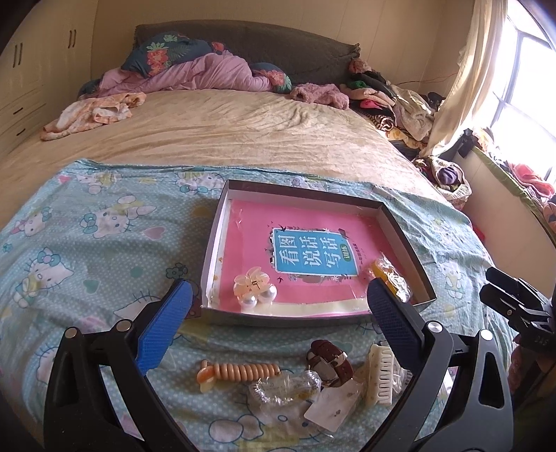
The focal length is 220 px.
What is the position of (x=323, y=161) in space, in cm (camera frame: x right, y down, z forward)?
(12.6, -17.8, 57.1)

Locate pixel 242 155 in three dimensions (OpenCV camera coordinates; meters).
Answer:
(-0.087, -0.171, 0.501)

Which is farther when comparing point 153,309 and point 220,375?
point 220,375

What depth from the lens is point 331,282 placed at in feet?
0.908

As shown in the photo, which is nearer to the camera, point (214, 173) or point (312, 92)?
point (214, 173)

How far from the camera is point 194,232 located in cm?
28.9

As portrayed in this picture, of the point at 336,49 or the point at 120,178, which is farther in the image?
the point at 336,49

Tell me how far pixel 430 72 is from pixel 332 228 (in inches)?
104.17

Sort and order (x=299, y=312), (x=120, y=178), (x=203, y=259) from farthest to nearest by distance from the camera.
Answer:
(x=120, y=178), (x=203, y=259), (x=299, y=312)

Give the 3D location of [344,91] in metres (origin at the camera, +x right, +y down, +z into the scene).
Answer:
(0.594, -1.196, 1.603)

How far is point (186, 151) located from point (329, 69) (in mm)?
1794

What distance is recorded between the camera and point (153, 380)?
0.466 feet

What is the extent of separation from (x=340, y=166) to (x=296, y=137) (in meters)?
0.189

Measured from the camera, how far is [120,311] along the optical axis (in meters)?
0.178

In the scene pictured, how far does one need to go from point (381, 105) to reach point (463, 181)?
87.7cm

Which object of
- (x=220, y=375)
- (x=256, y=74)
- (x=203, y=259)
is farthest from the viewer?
(x=256, y=74)

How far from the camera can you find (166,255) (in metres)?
0.250

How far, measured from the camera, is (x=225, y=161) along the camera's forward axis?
0.457 meters

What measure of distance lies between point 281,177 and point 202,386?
0.391 metres

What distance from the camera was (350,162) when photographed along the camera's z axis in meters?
0.619

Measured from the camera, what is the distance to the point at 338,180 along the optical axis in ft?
1.608

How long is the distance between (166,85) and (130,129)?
77.3 cm

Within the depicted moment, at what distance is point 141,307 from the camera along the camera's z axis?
0.196 meters
